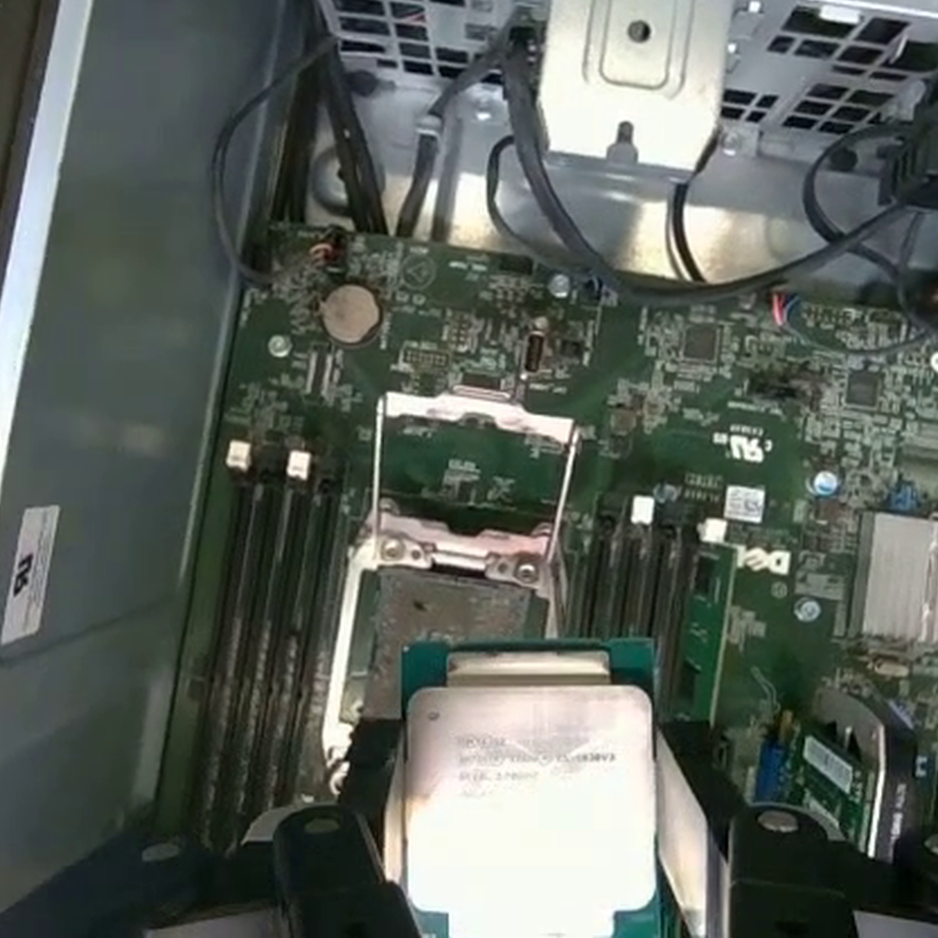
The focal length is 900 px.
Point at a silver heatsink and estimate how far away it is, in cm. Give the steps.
Pixel: (927, 578)
Endpoints: (920, 644), (935, 518)
Size in pixels = √((935 - 920)² + (644 - 518)²) = 127 px
Physical size ≈ 4.2 cm
Distance from the camera = focal length × physical size / size in pixels = 900 × 4.2 / 127 = 29.8 cm
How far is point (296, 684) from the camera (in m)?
0.304
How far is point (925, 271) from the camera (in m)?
0.325
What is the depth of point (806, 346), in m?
0.313
